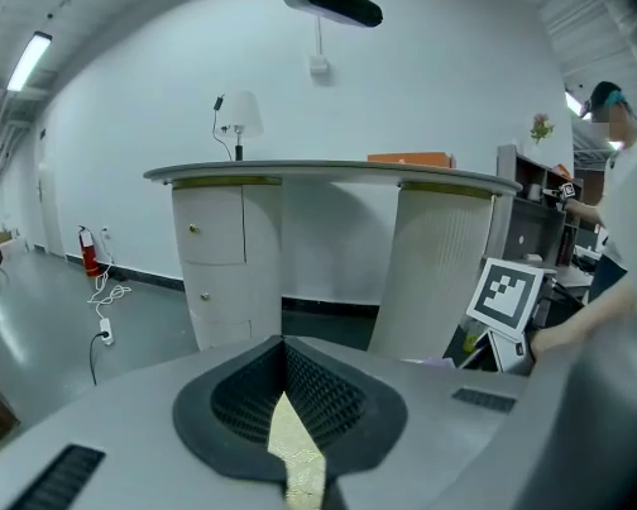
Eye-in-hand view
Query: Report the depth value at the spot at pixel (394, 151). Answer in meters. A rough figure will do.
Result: 0.84 meters
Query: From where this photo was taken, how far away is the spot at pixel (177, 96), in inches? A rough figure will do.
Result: 28 inches
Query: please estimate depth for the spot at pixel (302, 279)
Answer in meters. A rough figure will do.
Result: 1.06 meters
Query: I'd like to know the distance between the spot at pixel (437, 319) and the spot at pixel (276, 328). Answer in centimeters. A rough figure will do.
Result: 58 centimeters
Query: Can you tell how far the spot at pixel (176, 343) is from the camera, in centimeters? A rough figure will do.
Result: 72 centimeters
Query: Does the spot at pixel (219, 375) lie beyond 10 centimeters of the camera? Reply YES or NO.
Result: NO
